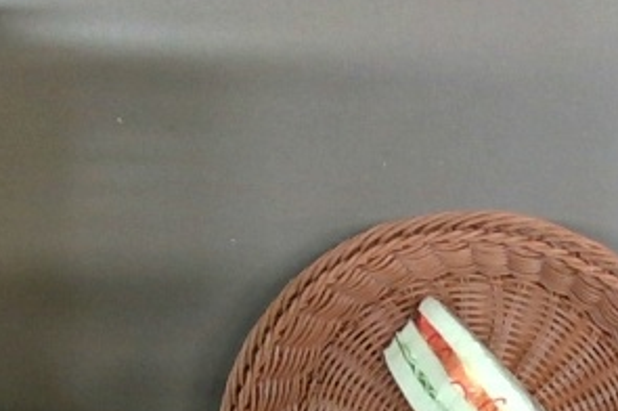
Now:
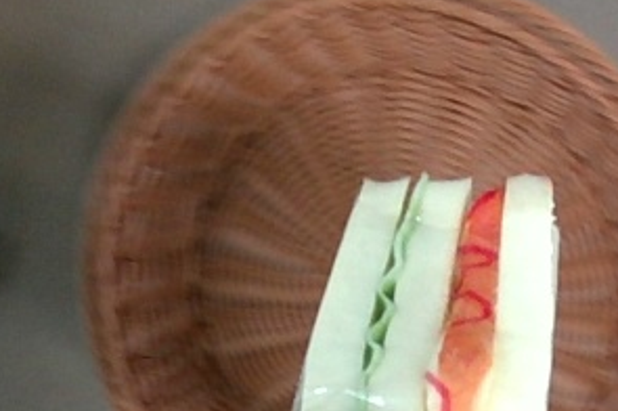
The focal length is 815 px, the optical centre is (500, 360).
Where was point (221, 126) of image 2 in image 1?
[290, 378]
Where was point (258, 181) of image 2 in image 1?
[328, 404]
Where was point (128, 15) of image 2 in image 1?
[189, 321]
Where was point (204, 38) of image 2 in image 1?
[262, 324]
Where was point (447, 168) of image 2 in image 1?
hidden
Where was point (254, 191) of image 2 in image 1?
out of view
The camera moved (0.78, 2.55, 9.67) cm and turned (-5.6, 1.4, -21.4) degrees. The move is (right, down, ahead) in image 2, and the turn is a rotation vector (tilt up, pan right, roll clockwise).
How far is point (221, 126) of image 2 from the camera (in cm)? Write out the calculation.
In image 1: (290, 378)
Lens distortion: small
With the camera's turn undone = (290, 378) rotated by (5.6, -1.4, 21.4) degrees = (290, 217)
Parallax in y = 217 - 126 = 91 px
Pixels from centre = 217 - 360 = -143 px
Depth = (focal length · move down - pixels from centre · move ahead) / parallax = (815 · 2.55 - (-143) · 9.67) / 91 = (2078.25 - (-1382.81)) / 91 = 3461.06 / 91 = 38.0 cm
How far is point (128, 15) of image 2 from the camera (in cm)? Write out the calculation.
In image 1: (189, 321)
Lens distortion: small
With the camera's turn undone = (189, 321) rotated by (5.6, -1.4, 21.4) degrees = (213, 124)
Parallax in y = 124 - 15 = 109 px
Pixels from centre = 124 - 360 = -236 px
Depth = (focal length · move down - pixels from centre · move ahead) / parallax = (815 · 2.55 - (-236) · 9.67) / 109 = (2078.25 - (-2282.12)) / 109 = 4360.37 / 109 = 40.0 cm
